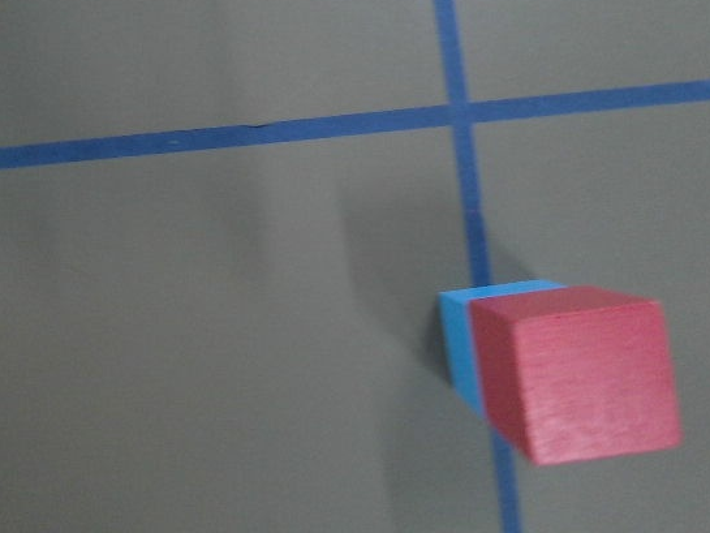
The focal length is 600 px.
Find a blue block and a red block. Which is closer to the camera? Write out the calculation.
Blue block: pixel (454, 301), depth: about 26.6 cm
Red block: pixel (575, 364), depth: about 19.5 cm
Depths: 19.5 < 26.6
Closer: red block
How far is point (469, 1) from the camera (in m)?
0.288
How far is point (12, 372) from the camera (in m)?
0.287
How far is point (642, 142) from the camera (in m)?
0.293
